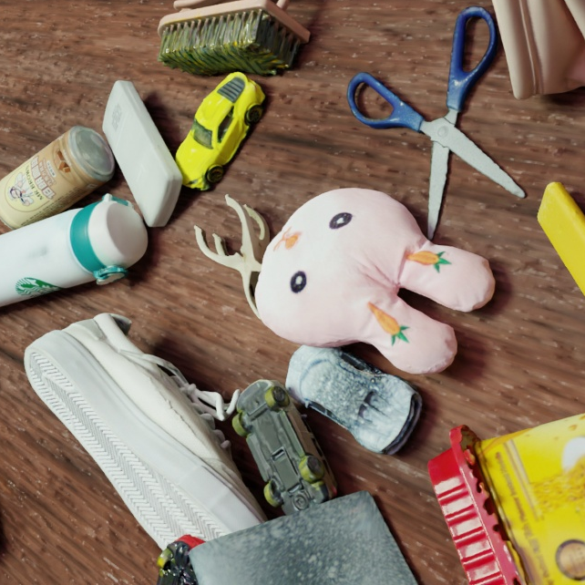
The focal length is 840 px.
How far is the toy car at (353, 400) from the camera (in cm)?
53.9
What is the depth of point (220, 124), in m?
0.680
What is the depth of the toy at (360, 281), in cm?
54.2
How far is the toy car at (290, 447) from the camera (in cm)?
54.2
